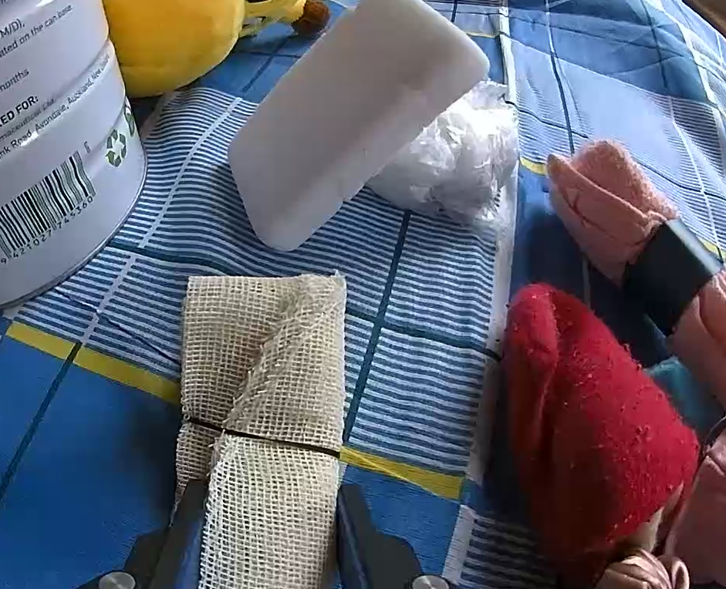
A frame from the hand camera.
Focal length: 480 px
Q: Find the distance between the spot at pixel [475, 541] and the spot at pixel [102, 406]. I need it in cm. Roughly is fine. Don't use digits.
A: twelve centimetres
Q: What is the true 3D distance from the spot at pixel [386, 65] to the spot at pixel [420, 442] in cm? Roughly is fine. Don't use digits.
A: eleven centimetres
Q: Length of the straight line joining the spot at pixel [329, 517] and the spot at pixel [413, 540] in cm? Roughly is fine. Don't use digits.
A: three centimetres
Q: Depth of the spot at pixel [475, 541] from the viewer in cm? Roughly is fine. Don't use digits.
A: twelve centimetres
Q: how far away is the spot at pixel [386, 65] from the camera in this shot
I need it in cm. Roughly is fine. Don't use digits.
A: fourteen centimetres
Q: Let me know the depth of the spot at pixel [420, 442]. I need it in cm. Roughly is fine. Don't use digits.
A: thirteen centimetres
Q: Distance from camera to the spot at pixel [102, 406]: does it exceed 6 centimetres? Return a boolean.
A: true
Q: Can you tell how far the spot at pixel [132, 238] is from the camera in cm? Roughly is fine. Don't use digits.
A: sixteen centimetres
